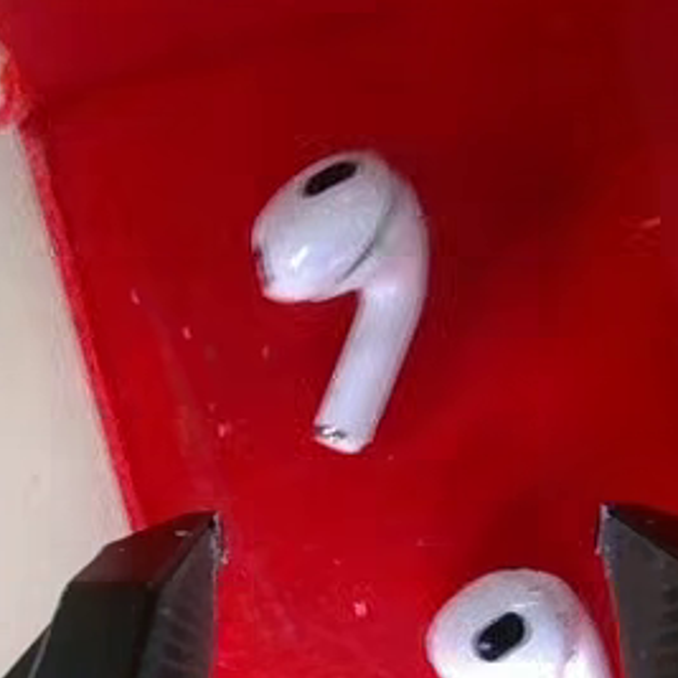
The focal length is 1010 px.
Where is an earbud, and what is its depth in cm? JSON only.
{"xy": [344, 229], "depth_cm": 11.0}
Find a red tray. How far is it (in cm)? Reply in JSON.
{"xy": [537, 26], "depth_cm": 12.5}
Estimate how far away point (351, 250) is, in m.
0.11
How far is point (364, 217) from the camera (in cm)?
11.0
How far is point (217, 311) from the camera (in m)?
0.13
